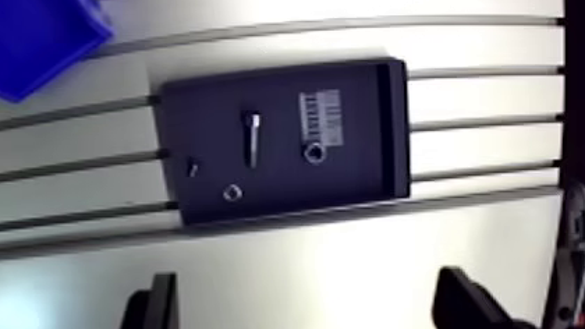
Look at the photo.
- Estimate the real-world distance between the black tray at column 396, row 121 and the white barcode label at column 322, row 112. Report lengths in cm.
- 6.6 centimeters.
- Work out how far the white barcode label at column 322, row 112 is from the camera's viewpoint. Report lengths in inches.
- 18.0 inches.
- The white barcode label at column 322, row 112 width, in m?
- 0.037 meters.
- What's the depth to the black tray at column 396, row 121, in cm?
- 43.9 centimeters.
